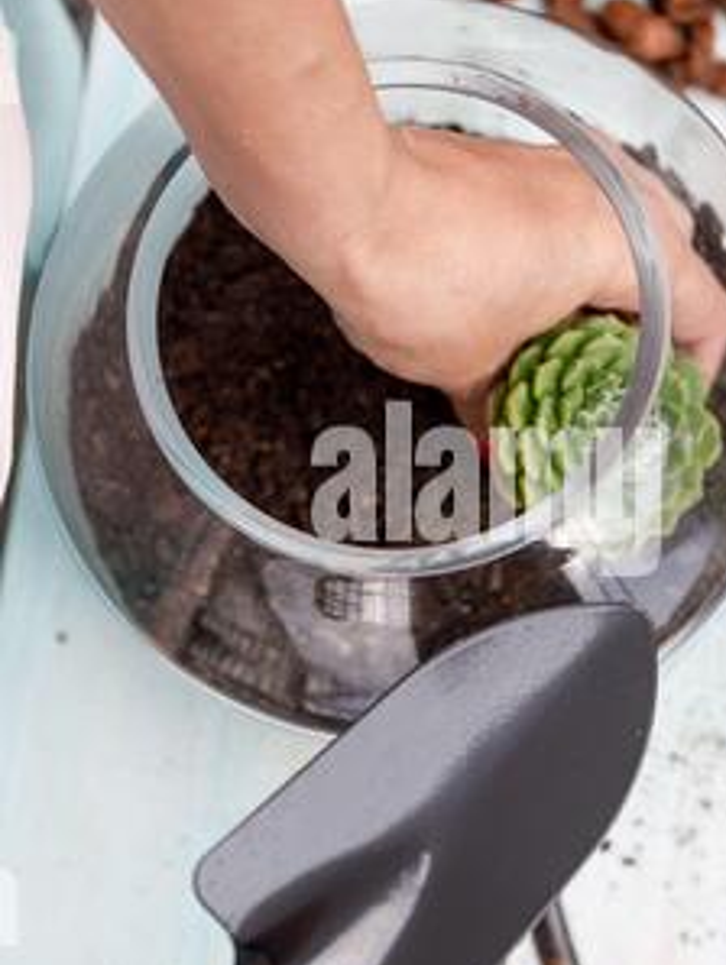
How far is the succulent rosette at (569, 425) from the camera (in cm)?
55.6
